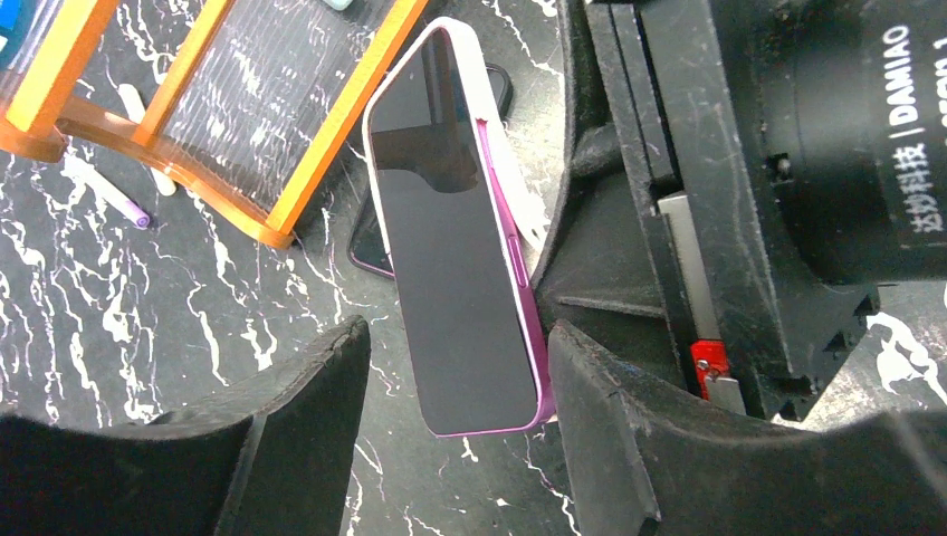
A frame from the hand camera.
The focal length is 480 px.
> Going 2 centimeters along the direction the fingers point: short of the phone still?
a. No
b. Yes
b
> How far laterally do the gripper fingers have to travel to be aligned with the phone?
0.4 centimeters to the left
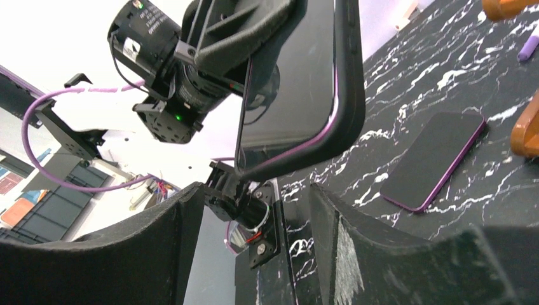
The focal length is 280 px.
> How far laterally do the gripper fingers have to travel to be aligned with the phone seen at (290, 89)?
1.6 centimeters to the right
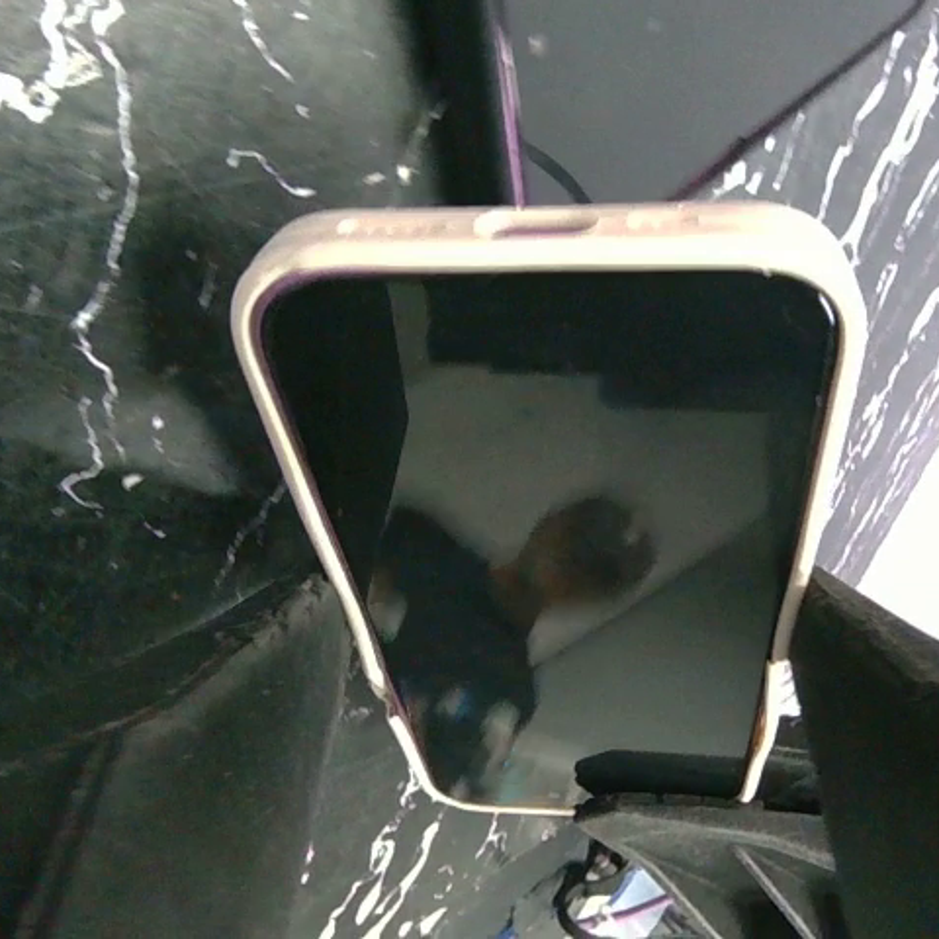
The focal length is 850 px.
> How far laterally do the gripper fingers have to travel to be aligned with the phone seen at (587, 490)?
0.3 centimeters to the right
